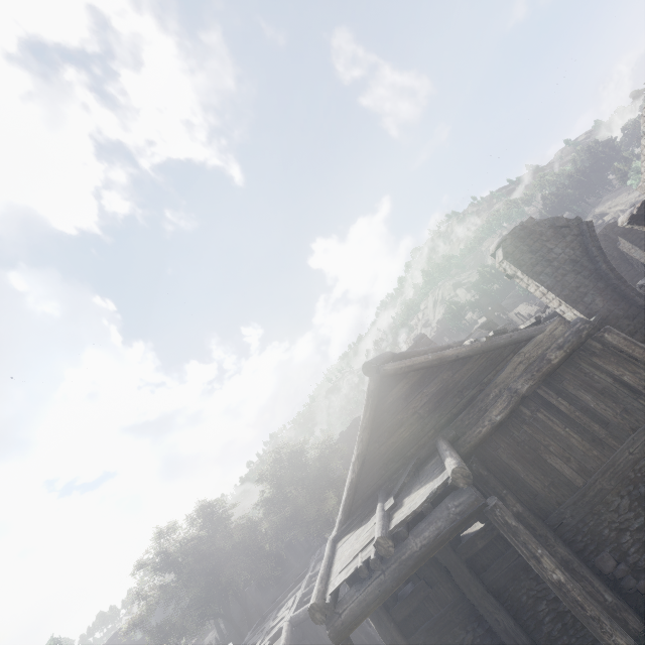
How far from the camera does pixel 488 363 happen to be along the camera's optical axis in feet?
29.2

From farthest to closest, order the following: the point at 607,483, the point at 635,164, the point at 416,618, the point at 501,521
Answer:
the point at 635,164 > the point at 416,618 > the point at 607,483 > the point at 501,521

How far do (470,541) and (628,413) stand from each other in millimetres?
4875

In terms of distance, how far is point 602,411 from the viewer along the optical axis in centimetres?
775

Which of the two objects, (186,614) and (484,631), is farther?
(186,614)

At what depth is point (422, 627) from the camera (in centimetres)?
823

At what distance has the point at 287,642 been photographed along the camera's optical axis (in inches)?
492

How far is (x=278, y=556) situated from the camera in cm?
3650

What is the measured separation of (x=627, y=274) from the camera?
28.9 metres

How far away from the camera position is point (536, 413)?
8.23 m

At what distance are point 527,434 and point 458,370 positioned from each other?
2237 millimetres

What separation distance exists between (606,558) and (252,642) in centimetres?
1655

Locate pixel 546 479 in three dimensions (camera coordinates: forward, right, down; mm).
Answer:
(7922, 5508, 3850)

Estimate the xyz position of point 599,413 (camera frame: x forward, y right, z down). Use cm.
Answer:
(777, 666, 220)

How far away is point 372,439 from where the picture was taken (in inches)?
376

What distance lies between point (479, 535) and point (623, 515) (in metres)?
3.13

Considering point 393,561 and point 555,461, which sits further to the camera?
point 555,461

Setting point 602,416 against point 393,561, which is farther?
point 602,416

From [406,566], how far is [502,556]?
2960mm

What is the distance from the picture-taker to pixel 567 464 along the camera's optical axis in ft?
25.7

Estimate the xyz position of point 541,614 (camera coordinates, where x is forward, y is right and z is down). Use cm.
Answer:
(743, 505, 673)

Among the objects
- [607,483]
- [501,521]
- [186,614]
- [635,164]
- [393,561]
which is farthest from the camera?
[635,164]

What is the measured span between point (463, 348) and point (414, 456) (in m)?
3.35
